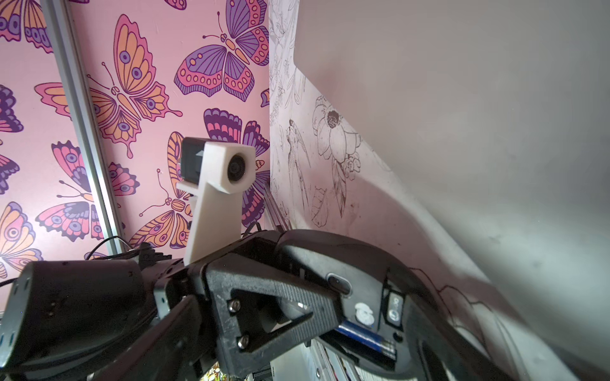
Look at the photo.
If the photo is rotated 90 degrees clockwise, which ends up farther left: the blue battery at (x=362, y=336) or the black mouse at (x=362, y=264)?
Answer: the blue battery
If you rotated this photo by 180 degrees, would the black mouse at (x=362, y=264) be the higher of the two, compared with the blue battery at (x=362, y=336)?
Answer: no
